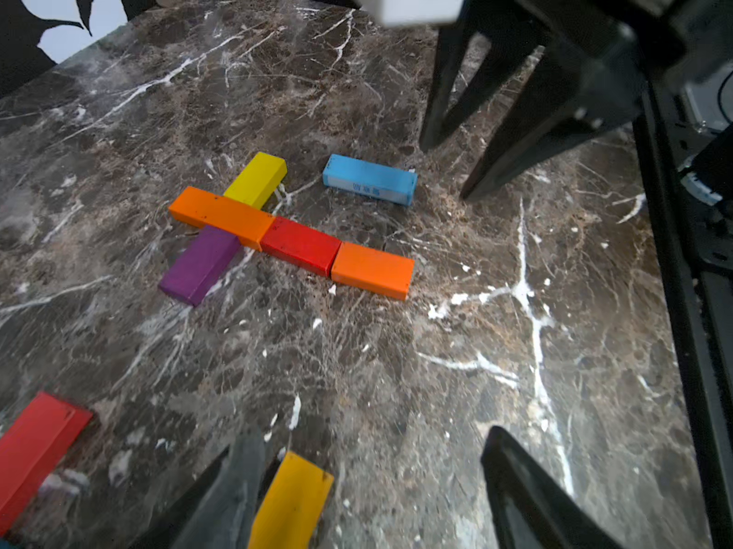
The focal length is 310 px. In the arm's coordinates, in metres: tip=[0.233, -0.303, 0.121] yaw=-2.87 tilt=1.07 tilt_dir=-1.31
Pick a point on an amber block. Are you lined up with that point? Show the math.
Amber block: pixel (289, 503)
Going straight down, the gripper lands at: (365, 464)
Error right in the image ~ -0.040 m
Error up in the image ~ -0.017 m
Image right, in the arm's axes = (cos(yaw), sin(yaw)) = (cos(-2.87), sin(-2.87)) = (-0.963, -0.268)
Image up, in the arm's axes = (-sin(yaw), cos(yaw)) = (0.268, -0.963)
Move = error right * image right + error up * image up = -0.040 * (-0.963, -0.268) + (-0.017) * (0.268, -0.963) = (0.034, 0.027) m
Target = tip + move = (0.233, -0.303) + (0.034, 0.027) = (0.267, -0.276) m
Distance to move = sqrt(0.034**2 + 0.027**2) = 0.043 m
Lined up (within 0.02 m)? 0.043 >= 0.02, so no
